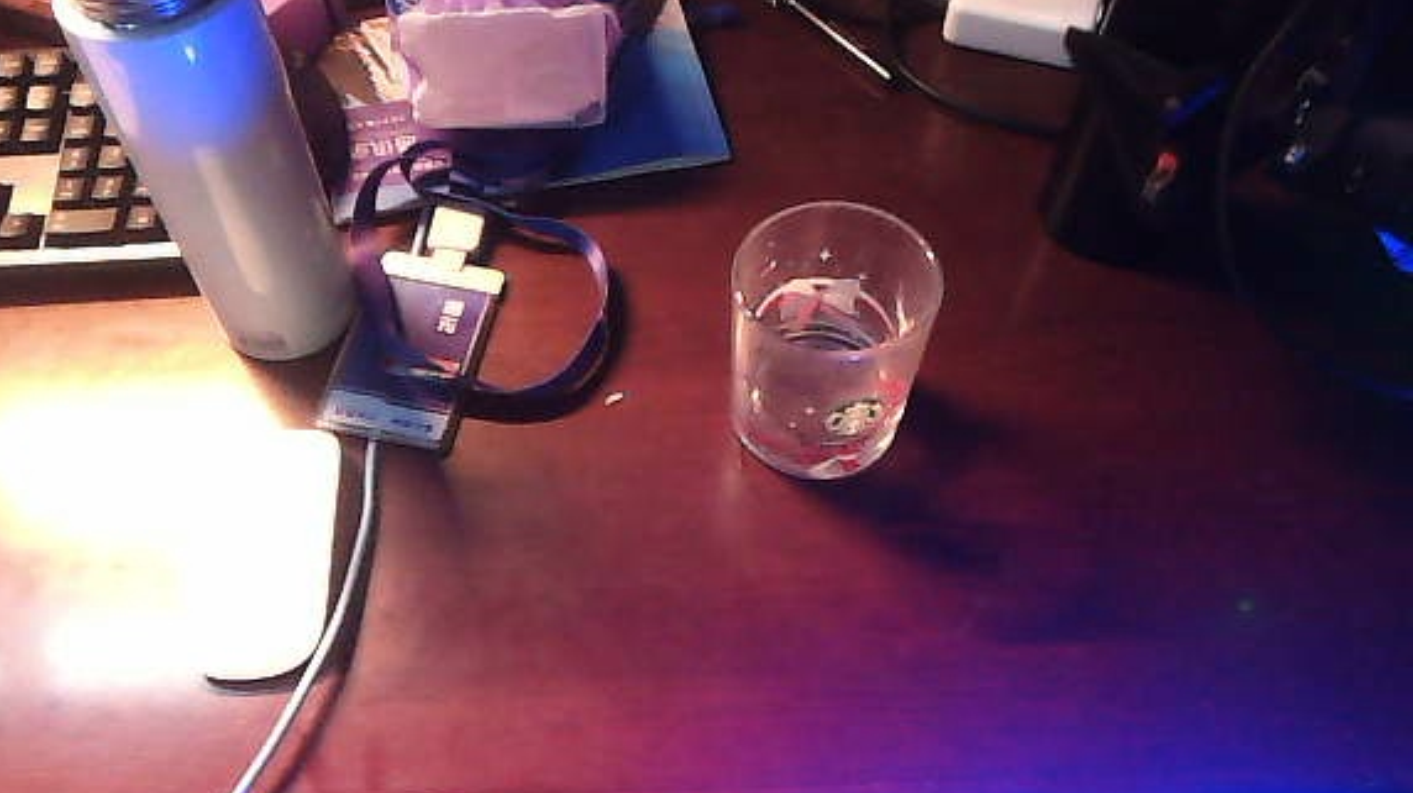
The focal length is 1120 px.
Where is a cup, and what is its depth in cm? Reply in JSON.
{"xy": [833, 275], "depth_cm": 45.5}
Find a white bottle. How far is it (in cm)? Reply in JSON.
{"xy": [159, 13], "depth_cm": 37.1}
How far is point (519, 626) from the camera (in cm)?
44.4
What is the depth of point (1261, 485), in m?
0.472
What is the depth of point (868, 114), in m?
0.605
